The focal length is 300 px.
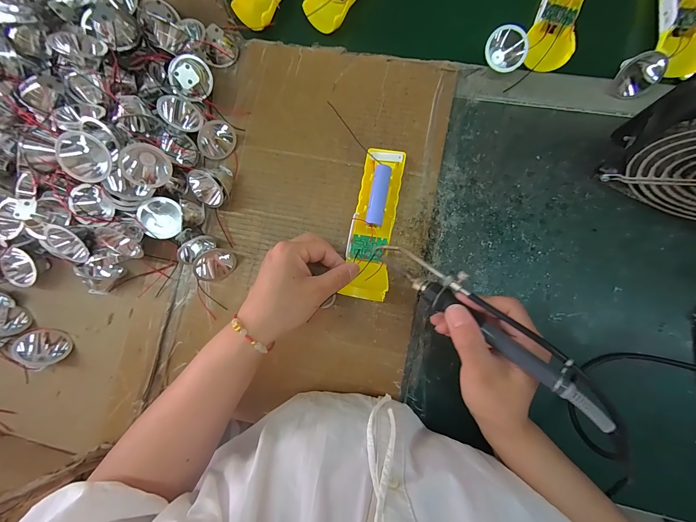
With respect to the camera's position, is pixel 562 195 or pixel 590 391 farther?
pixel 562 195

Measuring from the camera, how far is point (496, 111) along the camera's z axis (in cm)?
33.0

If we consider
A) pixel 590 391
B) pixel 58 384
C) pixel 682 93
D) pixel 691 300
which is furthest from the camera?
pixel 58 384

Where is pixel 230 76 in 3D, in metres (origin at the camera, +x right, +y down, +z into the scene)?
(-0.139, -0.219, 0.359)

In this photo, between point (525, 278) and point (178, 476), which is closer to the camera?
point (178, 476)

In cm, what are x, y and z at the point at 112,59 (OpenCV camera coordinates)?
(-23.1, -19.8, 29.7)

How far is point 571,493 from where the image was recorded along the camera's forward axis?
23.0cm

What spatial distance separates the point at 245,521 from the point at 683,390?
1.292 ft

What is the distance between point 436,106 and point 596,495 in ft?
1.242

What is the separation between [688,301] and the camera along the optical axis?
29.1 cm

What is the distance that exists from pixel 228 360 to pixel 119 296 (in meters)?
0.189

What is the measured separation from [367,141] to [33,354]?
1.364ft

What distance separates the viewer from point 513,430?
0.773 ft

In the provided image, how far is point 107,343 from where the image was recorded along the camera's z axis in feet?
1.076

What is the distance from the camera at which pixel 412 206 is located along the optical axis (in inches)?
13.04

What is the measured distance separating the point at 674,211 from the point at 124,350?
57.0 cm

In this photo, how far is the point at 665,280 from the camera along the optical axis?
293 millimetres

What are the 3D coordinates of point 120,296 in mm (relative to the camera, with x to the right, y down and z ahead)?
(-251, 39, 334)

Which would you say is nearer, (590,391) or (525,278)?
(590,391)

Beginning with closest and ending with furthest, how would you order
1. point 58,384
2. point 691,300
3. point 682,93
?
point 682,93 < point 691,300 < point 58,384

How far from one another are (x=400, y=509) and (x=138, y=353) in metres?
0.296

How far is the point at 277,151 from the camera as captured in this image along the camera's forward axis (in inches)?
13.87

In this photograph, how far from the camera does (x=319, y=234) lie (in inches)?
13.39
